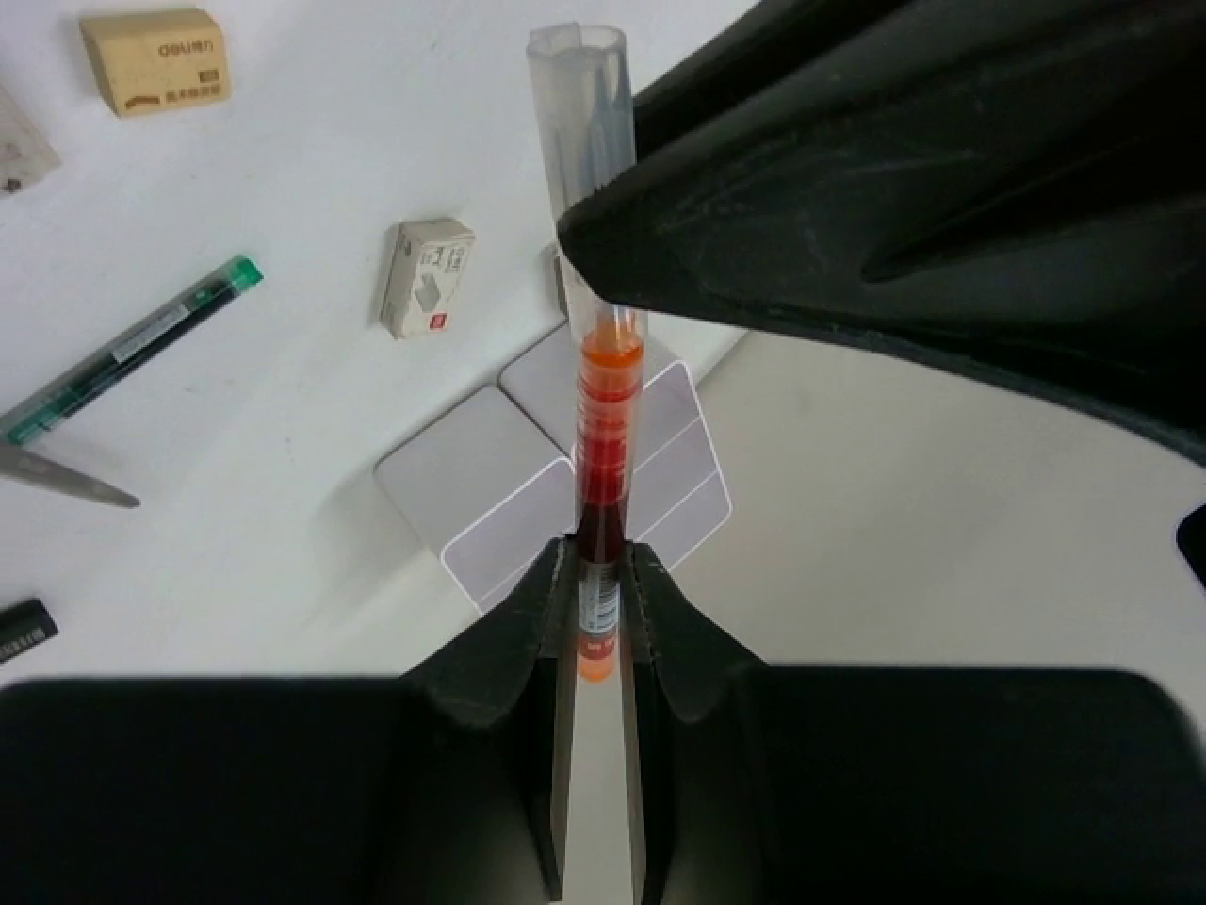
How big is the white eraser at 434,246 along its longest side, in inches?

about 2.1 inches

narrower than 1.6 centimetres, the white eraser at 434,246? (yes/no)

no

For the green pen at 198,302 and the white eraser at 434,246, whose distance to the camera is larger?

the white eraser

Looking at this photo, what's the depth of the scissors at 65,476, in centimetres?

about 26.7 centimetres

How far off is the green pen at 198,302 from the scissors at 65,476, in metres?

about 0.080 metres

